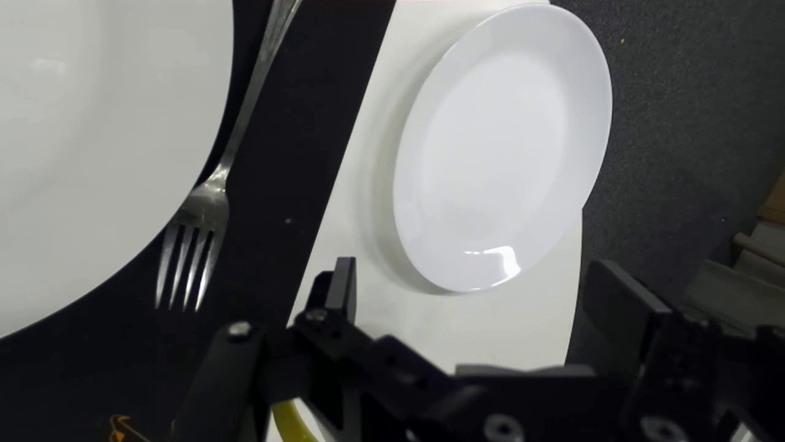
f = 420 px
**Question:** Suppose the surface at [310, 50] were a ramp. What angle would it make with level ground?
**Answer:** 1°

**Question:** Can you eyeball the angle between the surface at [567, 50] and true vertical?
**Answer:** 48°

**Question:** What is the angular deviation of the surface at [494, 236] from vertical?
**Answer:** 88°

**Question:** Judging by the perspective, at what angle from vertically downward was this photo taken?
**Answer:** 40°

